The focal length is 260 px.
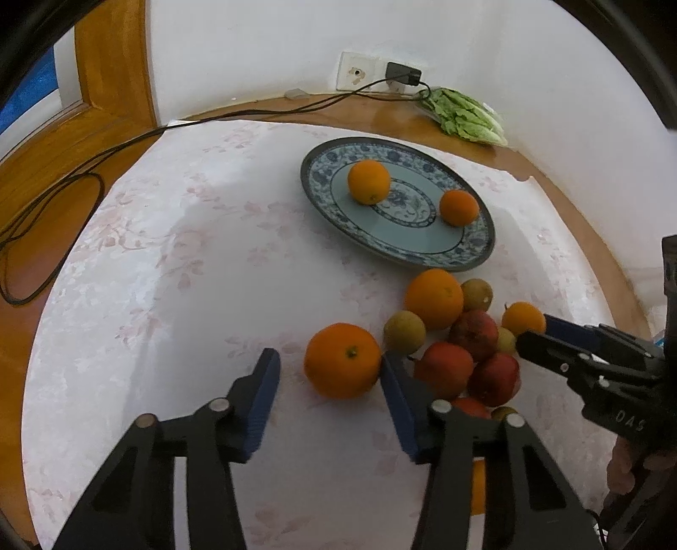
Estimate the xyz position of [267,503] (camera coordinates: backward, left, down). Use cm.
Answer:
(-8.8, 2.8, 9.9)

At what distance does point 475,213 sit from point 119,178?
0.355 m

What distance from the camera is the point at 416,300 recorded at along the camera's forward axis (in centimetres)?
13.5

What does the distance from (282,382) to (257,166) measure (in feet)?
0.618

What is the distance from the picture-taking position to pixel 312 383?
112 mm

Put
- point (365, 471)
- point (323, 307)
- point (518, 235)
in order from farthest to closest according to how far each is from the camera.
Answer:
1. point (518, 235)
2. point (323, 307)
3. point (365, 471)

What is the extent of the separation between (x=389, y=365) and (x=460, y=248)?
0.133m

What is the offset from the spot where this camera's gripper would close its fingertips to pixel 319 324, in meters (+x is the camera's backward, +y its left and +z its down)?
(-0.011, 0.005, -0.015)

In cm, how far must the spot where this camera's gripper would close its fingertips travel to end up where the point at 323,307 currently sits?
3.0

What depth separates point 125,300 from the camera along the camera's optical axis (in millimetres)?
126

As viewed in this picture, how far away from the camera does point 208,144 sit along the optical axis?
0.760ft

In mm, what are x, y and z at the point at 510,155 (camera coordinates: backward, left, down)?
(-426, -415, -306)

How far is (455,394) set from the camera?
0.364ft

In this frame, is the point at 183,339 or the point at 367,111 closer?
the point at 183,339

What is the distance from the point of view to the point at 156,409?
101 mm

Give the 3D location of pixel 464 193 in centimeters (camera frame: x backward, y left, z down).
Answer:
(-18.6, -11.4, -8.0)

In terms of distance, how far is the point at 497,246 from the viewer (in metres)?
0.211

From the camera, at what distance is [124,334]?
0.381ft

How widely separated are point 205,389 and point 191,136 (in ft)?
0.942

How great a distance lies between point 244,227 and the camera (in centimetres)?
17.1

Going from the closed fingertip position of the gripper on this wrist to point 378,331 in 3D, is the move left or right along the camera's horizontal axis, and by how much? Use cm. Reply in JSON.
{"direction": "right", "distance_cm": 2.9}

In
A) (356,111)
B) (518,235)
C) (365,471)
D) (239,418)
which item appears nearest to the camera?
(239,418)

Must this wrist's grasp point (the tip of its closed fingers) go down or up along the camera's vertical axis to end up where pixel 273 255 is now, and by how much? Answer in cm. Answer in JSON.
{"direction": "up", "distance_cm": 5.6}

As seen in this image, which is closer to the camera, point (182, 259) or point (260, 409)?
point (260, 409)

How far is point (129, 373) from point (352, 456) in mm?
125

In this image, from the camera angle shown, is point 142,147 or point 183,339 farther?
point 142,147

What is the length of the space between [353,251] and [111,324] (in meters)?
0.167
